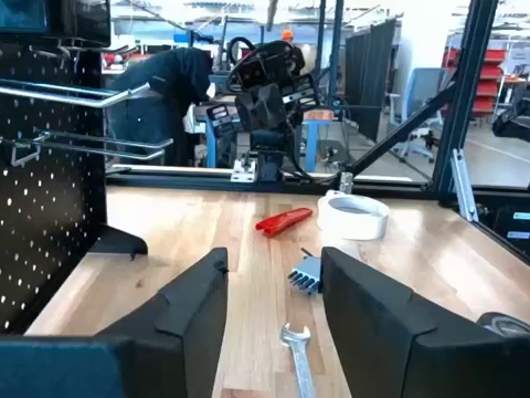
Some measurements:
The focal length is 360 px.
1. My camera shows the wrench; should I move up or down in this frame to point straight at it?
Down
